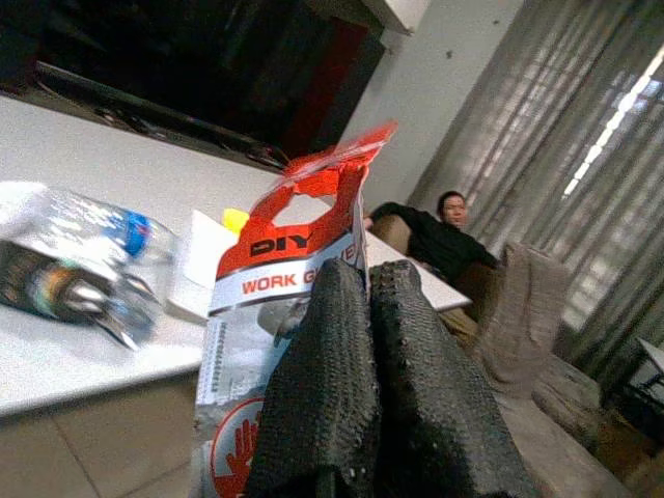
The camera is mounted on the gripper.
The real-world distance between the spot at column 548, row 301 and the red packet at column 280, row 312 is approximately 1.346 m.
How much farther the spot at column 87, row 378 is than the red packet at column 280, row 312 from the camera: 0.153 m.
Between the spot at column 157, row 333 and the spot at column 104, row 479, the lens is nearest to the spot at column 157, row 333.
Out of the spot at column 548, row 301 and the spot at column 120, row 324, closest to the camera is the spot at column 120, row 324.
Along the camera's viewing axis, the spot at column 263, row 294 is 0.130 m out.
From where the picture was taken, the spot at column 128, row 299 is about 0.318 m away.
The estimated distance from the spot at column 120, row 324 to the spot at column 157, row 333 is 0.034 m.
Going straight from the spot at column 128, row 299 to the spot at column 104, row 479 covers 0.798 m.
